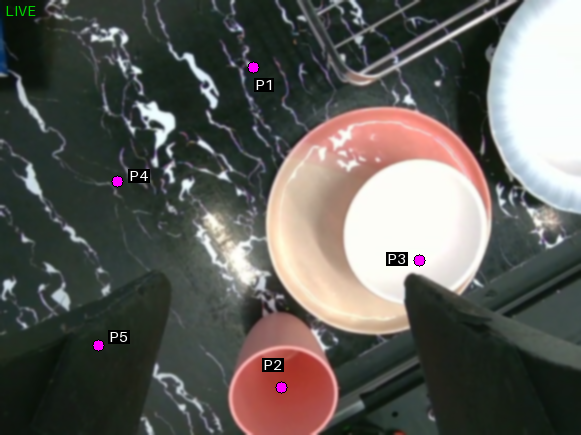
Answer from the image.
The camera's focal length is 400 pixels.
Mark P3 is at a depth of 33.5 centimeters.
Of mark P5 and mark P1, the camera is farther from mark P1.
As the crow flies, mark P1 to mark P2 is 27.7 centimeters.
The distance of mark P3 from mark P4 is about 27.4 centimeters.
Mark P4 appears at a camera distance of 36.3 centimeters.
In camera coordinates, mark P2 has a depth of 33.3 centimeters.
